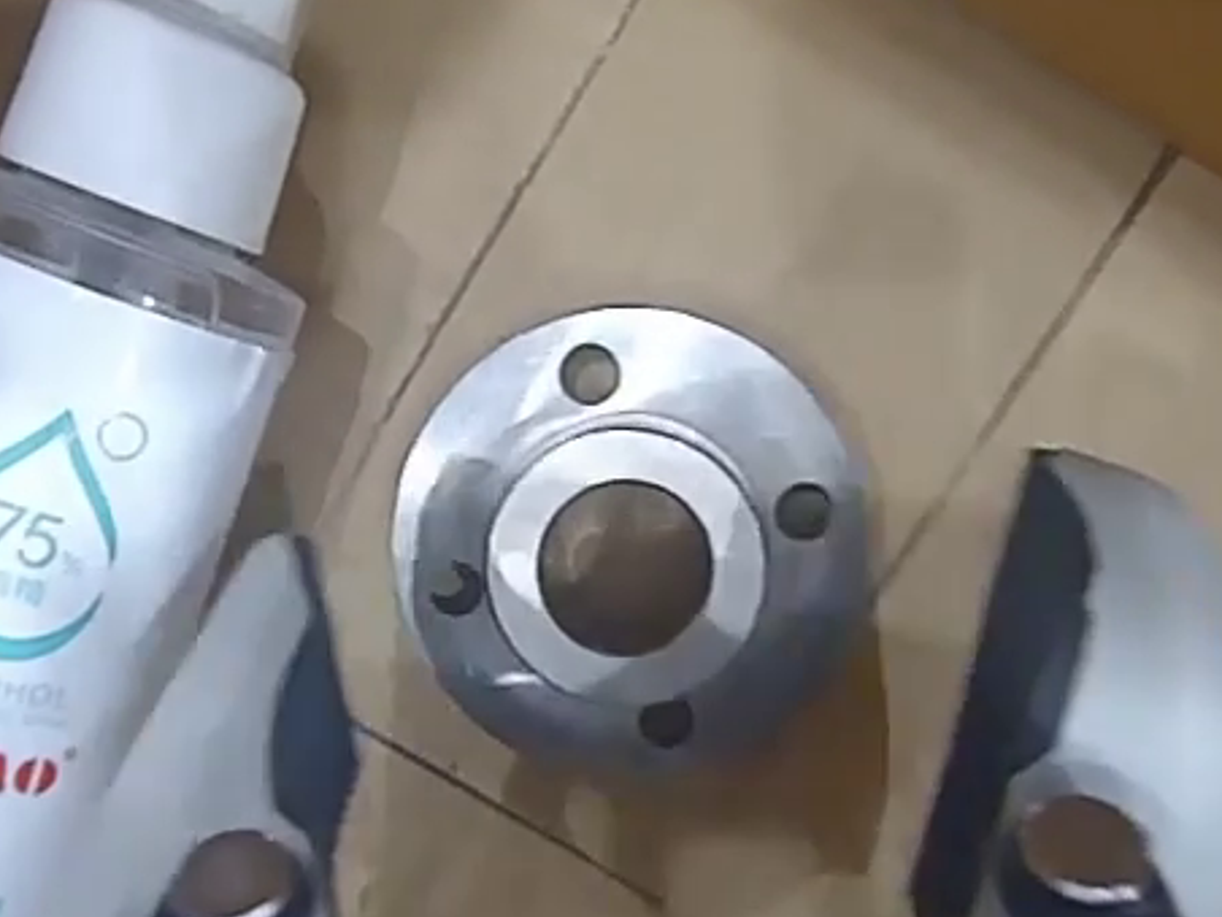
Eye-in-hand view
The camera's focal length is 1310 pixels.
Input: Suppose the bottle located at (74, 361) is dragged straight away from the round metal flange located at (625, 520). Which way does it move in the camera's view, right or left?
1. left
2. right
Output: 1. left
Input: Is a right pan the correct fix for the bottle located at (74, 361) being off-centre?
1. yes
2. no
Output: 2. no
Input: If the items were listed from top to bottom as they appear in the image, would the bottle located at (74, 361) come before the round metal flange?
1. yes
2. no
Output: 1. yes
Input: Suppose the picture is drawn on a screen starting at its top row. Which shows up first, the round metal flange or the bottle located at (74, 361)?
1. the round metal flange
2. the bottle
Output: 2. the bottle
